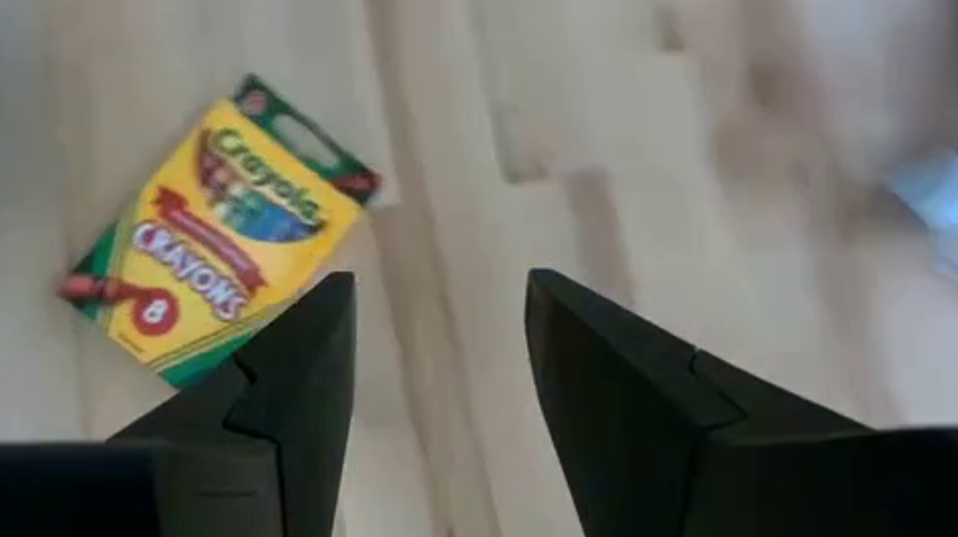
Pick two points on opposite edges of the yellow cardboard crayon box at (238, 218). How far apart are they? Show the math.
True span ≈ 11.2 cm
Opposite edges: (128, 349), (316, 126)
Span in pixels = sqrt((316 - 128)^2 + (349 - 126)^2) = 292 px
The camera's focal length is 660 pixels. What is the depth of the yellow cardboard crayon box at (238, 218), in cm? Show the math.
Depth = focal length * true span / span in pixels = 660 * 11.2 / 292 = 25.3 cm
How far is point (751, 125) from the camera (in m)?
0.28
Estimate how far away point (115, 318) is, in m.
0.25
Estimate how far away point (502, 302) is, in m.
0.27
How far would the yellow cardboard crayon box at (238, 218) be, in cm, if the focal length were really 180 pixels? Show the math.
Depth = focal length * true span / span in pixels = 180 * 11.2 / 292 = 6.9 cm
